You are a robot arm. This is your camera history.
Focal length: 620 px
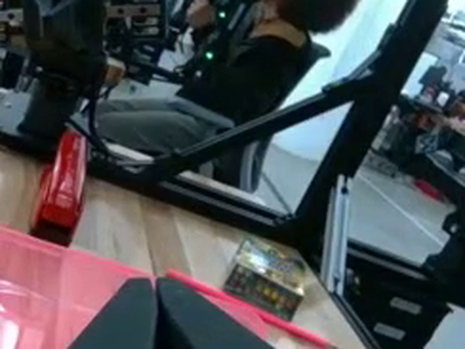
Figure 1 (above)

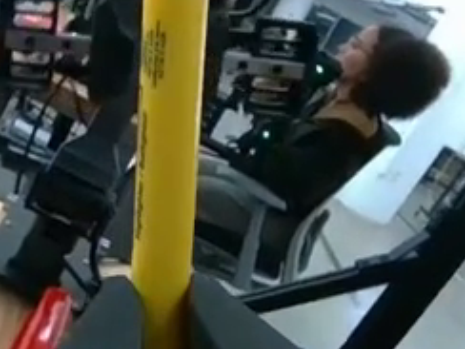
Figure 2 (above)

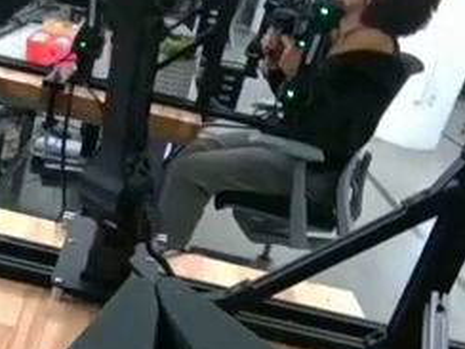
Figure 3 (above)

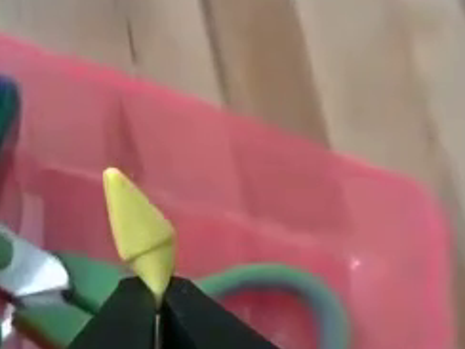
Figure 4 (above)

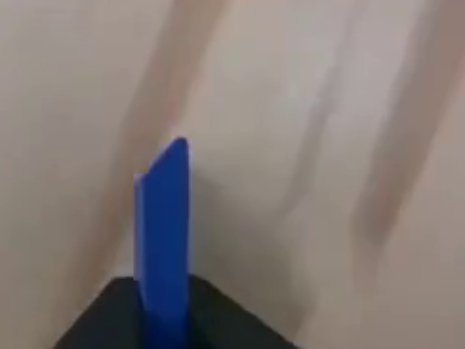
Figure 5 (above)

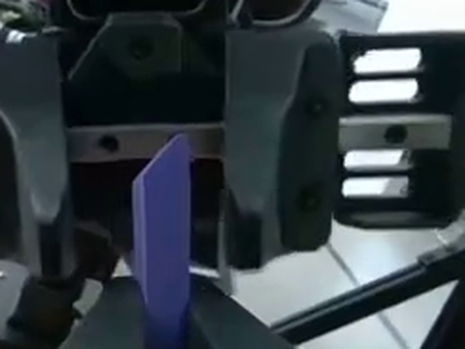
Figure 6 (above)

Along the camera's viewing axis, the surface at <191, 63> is 19.2 cm out.
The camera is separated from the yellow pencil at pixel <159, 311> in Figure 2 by 9.9 cm.
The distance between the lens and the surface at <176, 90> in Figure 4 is 23.3 cm.
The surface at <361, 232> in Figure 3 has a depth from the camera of 73.3 cm.
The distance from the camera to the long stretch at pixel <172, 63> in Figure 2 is 9.5 cm.
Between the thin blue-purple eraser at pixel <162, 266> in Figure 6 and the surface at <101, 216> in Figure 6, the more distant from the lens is the surface at <101, 216> in Figure 6.
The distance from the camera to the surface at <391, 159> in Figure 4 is 25.7 cm.
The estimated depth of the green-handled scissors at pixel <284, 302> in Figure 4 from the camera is 20.7 cm.
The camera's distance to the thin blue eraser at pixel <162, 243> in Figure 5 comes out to 8.6 cm.
